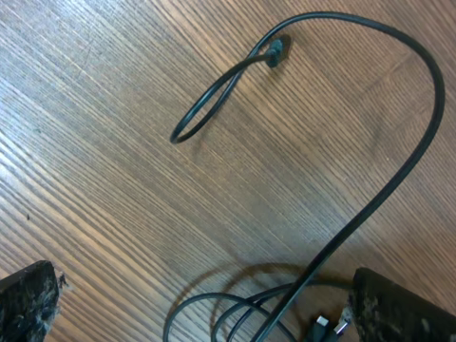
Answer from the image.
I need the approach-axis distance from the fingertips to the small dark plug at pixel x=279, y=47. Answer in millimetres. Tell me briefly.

136 mm along the approach axis.

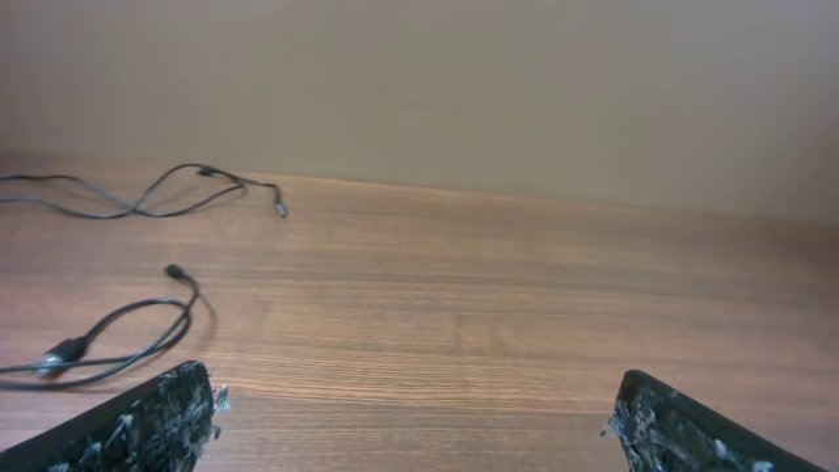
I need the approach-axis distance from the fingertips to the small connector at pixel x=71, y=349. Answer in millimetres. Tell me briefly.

160 mm along the approach axis.

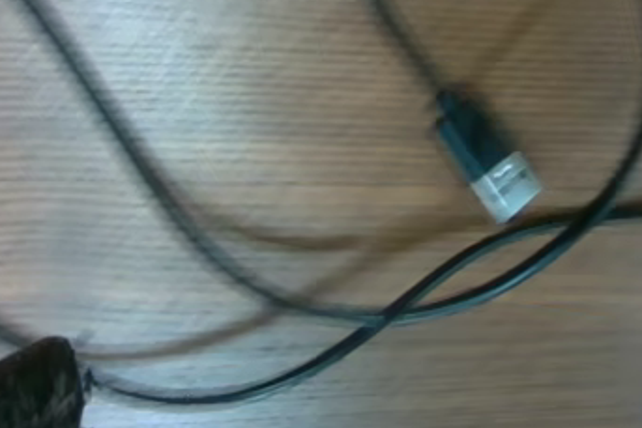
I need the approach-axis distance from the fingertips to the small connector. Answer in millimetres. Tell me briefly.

61 mm along the approach axis.

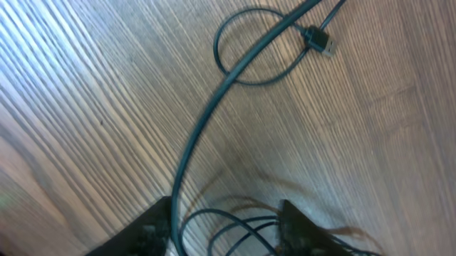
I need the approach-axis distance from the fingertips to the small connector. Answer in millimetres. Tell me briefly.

127 mm along the approach axis.

